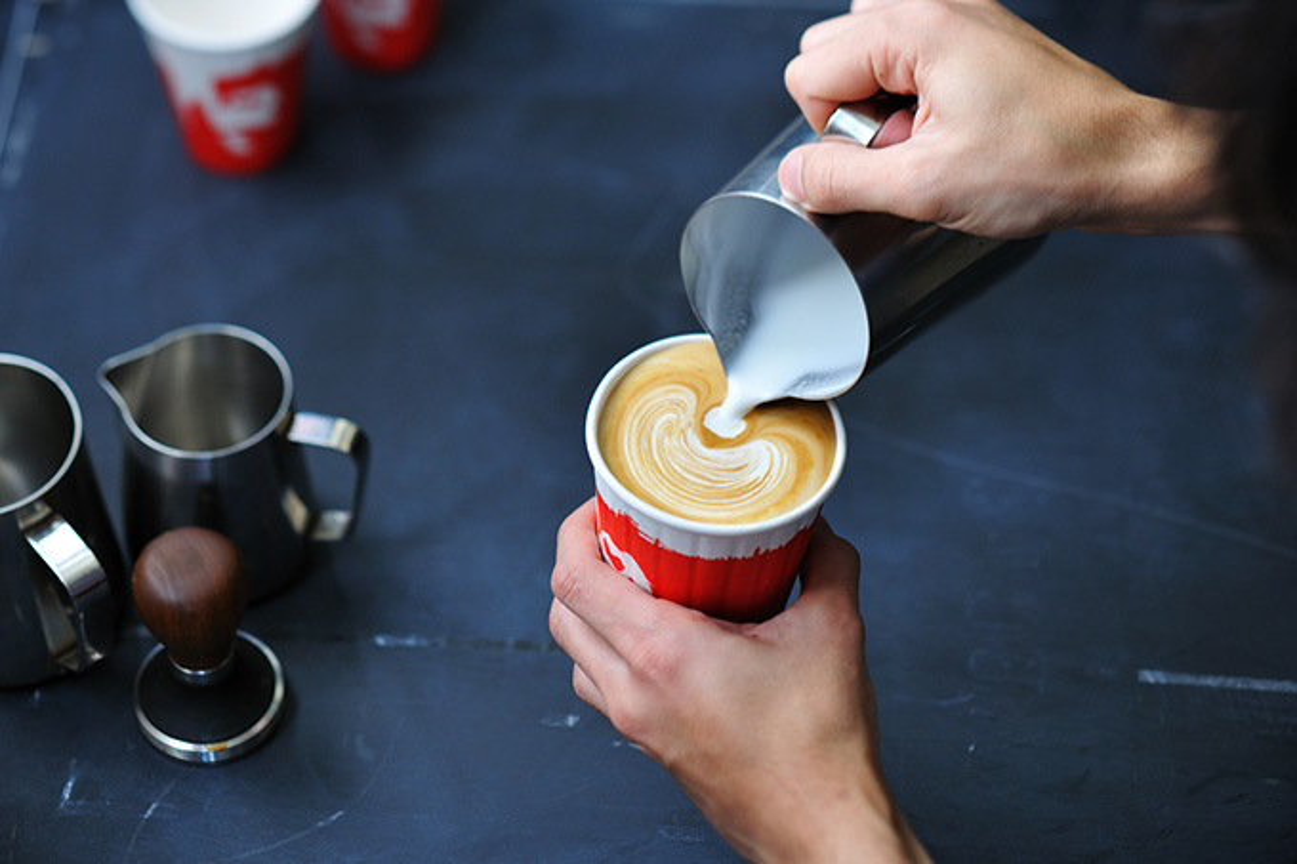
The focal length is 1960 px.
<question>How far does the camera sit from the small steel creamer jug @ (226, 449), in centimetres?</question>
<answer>The camera is 76.0 centimetres from the small steel creamer jug @ (226, 449).</answer>
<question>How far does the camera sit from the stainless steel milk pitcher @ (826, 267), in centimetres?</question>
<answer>The camera is 67.2 centimetres from the stainless steel milk pitcher @ (826, 267).</answer>
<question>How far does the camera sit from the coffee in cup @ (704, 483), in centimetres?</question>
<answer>The camera is 66.5 centimetres from the coffee in cup @ (704, 483).</answer>
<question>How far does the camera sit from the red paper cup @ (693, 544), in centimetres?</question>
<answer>The camera is 63.1 centimetres from the red paper cup @ (693, 544).</answer>
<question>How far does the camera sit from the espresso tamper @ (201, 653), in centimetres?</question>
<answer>The camera is 69.9 centimetres from the espresso tamper @ (201, 653).</answer>
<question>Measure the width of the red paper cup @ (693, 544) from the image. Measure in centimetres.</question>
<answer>roughly 8.4 centimetres</answer>
